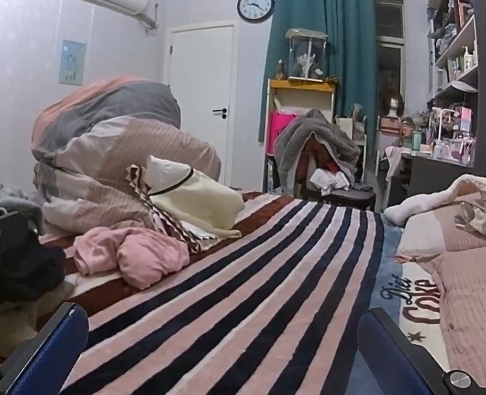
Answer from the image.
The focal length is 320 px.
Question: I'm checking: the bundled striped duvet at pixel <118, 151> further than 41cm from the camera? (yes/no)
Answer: yes

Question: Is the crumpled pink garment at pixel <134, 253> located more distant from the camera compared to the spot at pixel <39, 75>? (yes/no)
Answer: no

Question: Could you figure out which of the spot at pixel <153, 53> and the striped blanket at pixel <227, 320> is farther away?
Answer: the spot at pixel <153, 53>

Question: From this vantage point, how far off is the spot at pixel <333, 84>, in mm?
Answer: approximately 2764mm

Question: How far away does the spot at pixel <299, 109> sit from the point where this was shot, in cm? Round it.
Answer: approximately 298cm

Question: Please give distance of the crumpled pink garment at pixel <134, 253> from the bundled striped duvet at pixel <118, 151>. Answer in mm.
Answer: approximately 338mm

